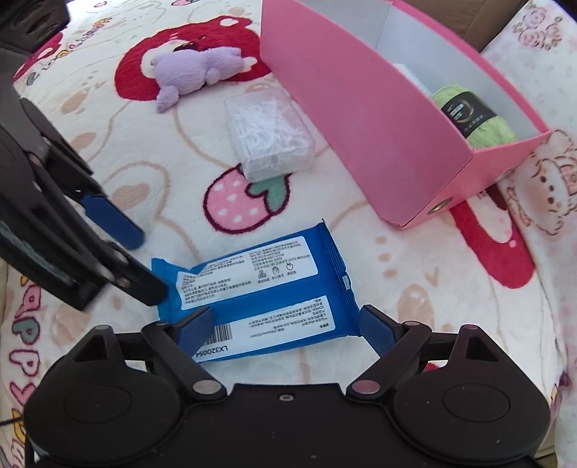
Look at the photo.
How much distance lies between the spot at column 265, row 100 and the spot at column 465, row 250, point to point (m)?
0.229
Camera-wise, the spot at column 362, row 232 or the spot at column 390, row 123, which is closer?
spot at column 390, row 123
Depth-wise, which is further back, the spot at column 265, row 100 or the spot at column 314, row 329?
spot at column 265, row 100
